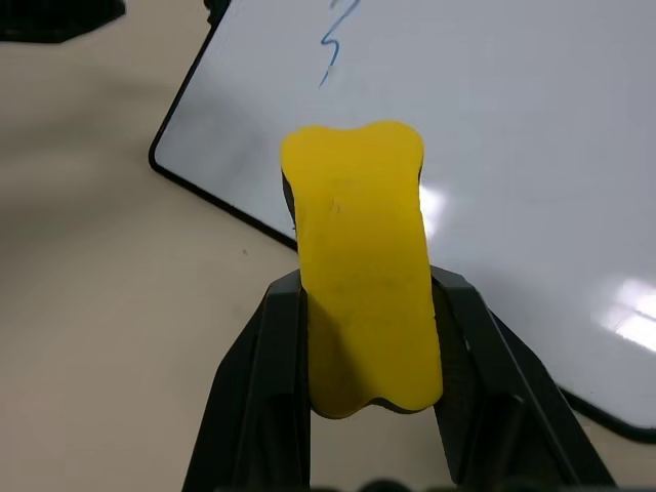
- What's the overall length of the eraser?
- The actual length of the eraser is close to 0.059 m.
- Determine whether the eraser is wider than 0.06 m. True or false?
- False
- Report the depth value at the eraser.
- The eraser lies at roughly 0.082 m from the camera.
